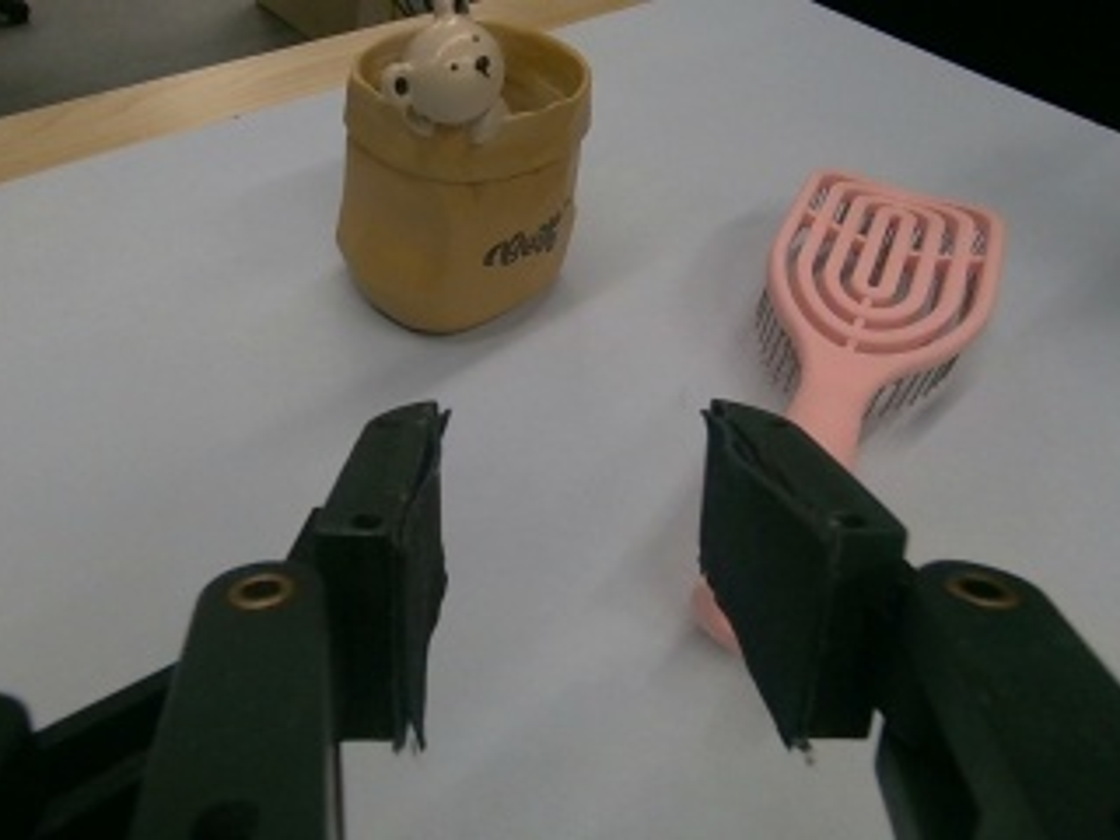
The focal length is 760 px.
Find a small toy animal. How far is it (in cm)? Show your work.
Position in the image: (446, 71)
Edges: (408, 43), (501, 112)
Apparent size = √((501 - 408)² + (112 - 43)²) = 116 px
Actual size ≈ 3.1 cm
Distance from the camera = focal length × actual size / apparent size = 760 × 3.1 / 116 = 20.3 cm
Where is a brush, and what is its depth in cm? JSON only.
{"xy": [876, 295], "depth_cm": 25.2}
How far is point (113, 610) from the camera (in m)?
0.191
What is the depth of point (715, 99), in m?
0.405
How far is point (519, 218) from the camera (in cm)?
24.2
